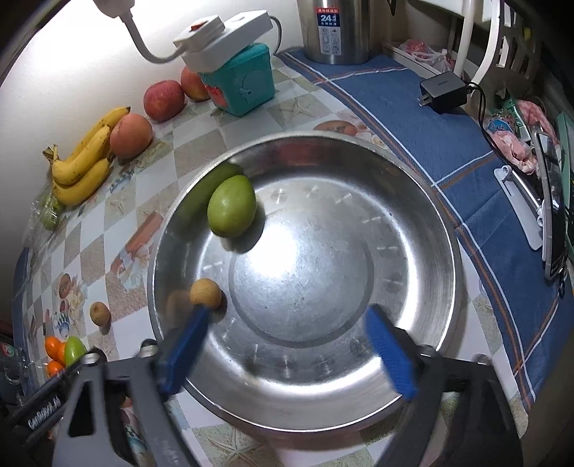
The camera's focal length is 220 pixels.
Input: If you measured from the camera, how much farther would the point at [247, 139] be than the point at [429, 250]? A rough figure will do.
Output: 8 centimetres
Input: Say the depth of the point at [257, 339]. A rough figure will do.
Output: 15 centimetres
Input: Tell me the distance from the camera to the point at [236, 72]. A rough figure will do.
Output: 18 centimetres
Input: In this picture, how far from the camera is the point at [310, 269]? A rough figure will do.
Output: 17 centimetres
